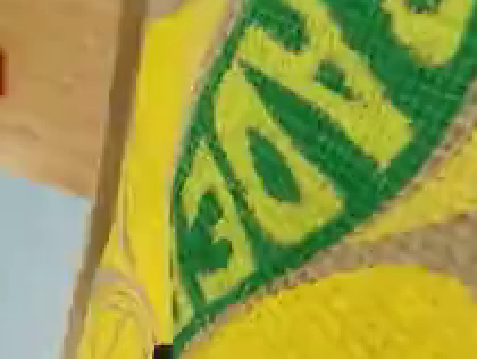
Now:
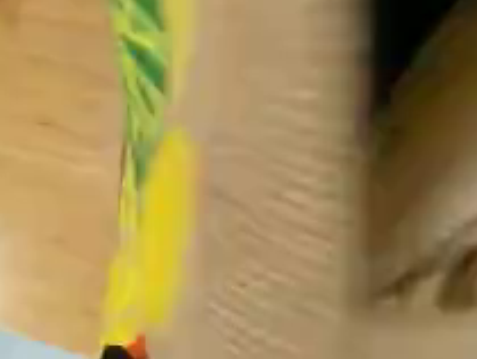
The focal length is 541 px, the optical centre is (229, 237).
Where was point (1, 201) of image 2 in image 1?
[70, 51]
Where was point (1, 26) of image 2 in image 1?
out of view
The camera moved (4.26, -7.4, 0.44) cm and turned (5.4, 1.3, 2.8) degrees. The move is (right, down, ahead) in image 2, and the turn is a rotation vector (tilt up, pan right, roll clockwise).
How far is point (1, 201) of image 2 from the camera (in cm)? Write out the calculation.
In image 1: (70, 51)
Lens distortion: small
Corrected for the turn = (70, 51) rotated by (-5.4, -1.3, -2.8) degrees = (53, 113)
Parallax in y = 113 - 201 = -88 px
Pixels from centre = 113 - 237 = -124 px
Depth = (focal length · move down - pixels from centre · move ahead) / parallax = (541 · (-7.4) - (-124) · 0.44) / (-88) = (-4003.4 - (-54.56)) / (-88) = -3948.84 / (-88) = 44.9 cm
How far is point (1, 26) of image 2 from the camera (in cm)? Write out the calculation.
In image 1: out of view, so can't triangulate
Depth ≈ 39.3 cm
